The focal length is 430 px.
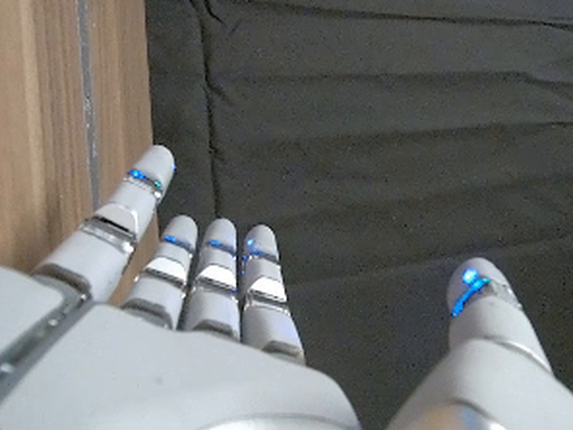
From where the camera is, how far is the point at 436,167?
722 mm

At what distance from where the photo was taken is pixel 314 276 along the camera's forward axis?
2.192ft

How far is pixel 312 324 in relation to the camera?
672 mm

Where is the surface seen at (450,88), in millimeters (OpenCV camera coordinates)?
(276, -196, 721)

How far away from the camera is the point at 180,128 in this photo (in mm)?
599

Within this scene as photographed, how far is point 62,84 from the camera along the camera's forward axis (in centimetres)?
20.9

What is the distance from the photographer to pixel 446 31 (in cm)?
71.5

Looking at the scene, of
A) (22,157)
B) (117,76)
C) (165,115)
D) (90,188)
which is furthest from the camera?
(165,115)

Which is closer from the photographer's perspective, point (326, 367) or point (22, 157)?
point (22, 157)

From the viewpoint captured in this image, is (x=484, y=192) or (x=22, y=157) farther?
(x=484, y=192)

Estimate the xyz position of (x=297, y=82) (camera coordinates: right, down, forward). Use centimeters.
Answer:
(1.7, -18.3, 64.7)

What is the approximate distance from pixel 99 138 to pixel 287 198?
1.310 feet

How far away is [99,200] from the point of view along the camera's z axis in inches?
10.23

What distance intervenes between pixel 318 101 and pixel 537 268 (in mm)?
510

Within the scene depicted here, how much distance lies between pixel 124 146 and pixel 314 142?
14.33 inches

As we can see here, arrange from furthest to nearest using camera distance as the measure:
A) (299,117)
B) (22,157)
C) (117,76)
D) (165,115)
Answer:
(299,117)
(165,115)
(117,76)
(22,157)

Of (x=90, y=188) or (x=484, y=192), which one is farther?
(x=484, y=192)

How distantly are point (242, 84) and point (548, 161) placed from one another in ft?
1.88

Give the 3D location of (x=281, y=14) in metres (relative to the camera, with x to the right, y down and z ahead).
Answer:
(-0.006, -0.271, 0.639)

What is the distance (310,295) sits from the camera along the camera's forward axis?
66.8 centimetres

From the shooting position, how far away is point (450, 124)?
28.50 inches

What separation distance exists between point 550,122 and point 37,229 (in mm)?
853

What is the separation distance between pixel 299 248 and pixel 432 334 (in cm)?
28.9
